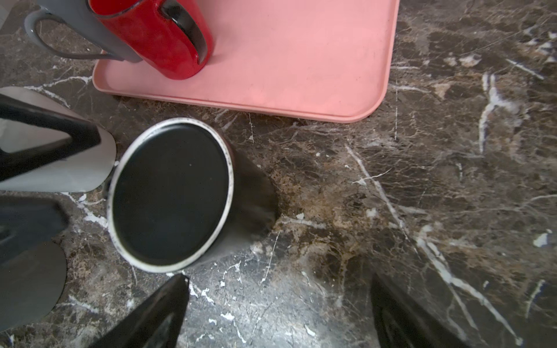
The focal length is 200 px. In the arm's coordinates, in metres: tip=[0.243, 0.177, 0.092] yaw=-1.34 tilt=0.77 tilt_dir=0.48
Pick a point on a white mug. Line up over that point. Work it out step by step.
White mug: pixel (60, 168)
Spot straight below the gripper: (300, 261)
Gap right in the image ≈ -0.234 m
Gap up in the image ≈ 0.078 m
Image right, in the arm's axes = (cos(yaw), sin(yaw)) = (cos(-1.34), sin(-1.34)) = (0.229, -0.973)
Image up, in the arm's axes = (-sin(yaw), cos(yaw)) = (0.973, 0.229)
Move = gap right · image right + gap up · image up = -0.234 · (0.229, -0.973) + 0.078 · (0.973, 0.229) = (0.022, 0.246) m
New position = tip + move = (0.243, 0.177) + (0.022, 0.246) = (0.265, 0.423) m
Length of the move = √(0.022² + 0.246²) = 0.247 m
Lined up before moving (within 0.02 m)? 0.247 ≥ 0.02, so no
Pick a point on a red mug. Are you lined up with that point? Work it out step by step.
Red mug: pixel (156, 36)
Spot straight below the gripper: (300, 261)
Gap right in the image ≈ -0.127 m
Gap up in the image ≈ 0.191 m
Image right, in the arm's axes = (cos(yaw), sin(yaw)) = (cos(-1.34), sin(-1.34)) = (0.229, -0.973)
Image up, in the arm's axes = (-sin(yaw), cos(yaw)) = (0.973, 0.229)
Move = gap right · image right + gap up · image up = -0.127 · (0.229, -0.973) + 0.191 · (0.973, 0.229) = (0.157, 0.167) m
New position = tip + move = (0.243, 0.177) + (0.157, 0.167) = (0.400, 0.344) m
Length of the move = √(0.157² + 0.167²) = 0.229 m
Lined up (within 0.02 m)? 0.229 ≥ 0.02, so no
